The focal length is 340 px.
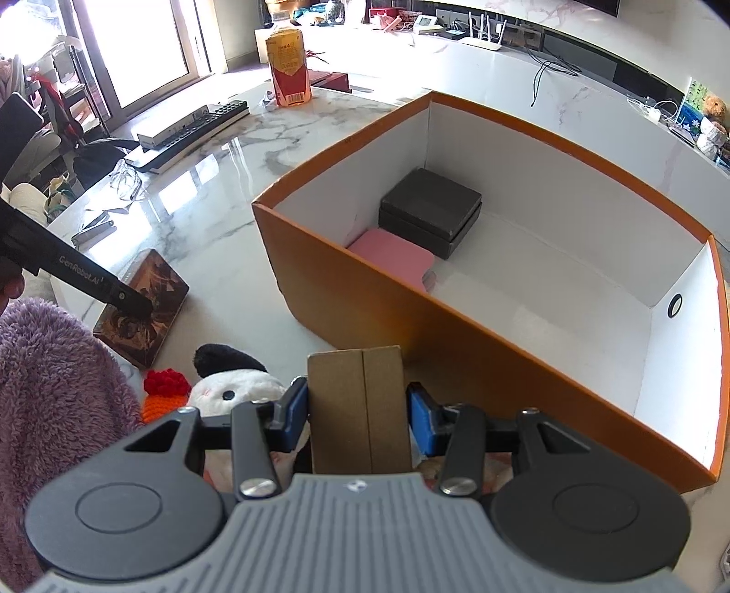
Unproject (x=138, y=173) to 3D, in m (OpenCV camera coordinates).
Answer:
(-0.361, -0.217, 0.438)

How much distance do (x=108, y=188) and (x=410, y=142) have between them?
486 millimetres

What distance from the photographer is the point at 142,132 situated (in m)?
0.443

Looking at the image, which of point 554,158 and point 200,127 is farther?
point 200,127

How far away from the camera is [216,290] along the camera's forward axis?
0.968ft

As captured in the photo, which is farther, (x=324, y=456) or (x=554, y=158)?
(x=554, y=158)

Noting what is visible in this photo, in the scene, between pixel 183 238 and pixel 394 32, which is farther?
pixel 394 32

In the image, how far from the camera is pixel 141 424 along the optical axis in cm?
18.4

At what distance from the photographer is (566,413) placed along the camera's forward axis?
4.91 inches

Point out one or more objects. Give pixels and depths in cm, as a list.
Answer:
- orange bin (456, 328): 13.9 cm
- black case (431, 210): 28.9 cm
- brown carton (358, 406): 12.9 cm

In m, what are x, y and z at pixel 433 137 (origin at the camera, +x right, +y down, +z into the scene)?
(0.073, -0.169, 0.306)

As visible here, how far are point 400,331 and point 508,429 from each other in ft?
0.305

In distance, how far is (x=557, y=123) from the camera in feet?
3.972

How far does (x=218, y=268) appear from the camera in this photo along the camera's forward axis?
0.311m

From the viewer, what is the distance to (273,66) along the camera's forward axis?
0.456 metres

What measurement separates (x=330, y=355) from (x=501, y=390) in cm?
8.1

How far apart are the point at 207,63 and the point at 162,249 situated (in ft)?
8.637

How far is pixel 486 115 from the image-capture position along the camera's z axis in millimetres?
255
